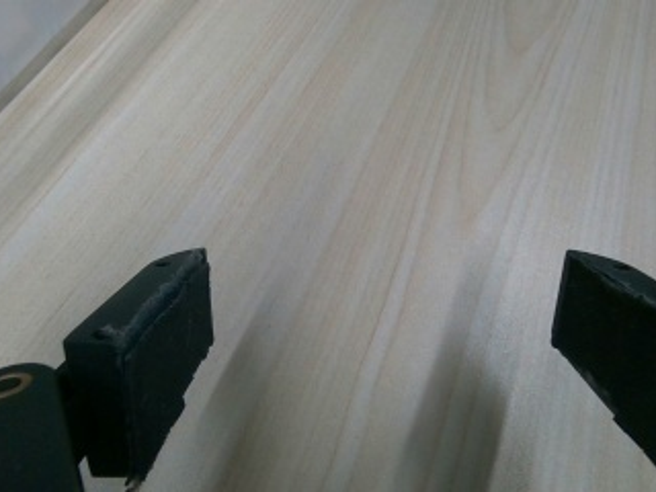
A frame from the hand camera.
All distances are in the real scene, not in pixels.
The spot at pixel (347, 134) and the spot at pixel (486, 421) sit about 3.8 inches from each other.
The spot at pixel (42, 185) and the spot at pixel (251, 244) sit about 2.6 inches from each other.
The spot at pixel (480, 91) and the spot at pixel (605, 376) sit about 4.7 inches from each other.
The spot at pixel (347, 134) has a depth from the camera of 5.9 inches.
Measured from the camera, the farther of the spot at pixel (486, 421) and the spot at pixel (42, 185) is the spot at pixel (42, 185).
Between the spot at pixel (605, 376) and the spot at pixel (462, 35), the nearer to the camera turns out to be the spot at pixel (605, 376).
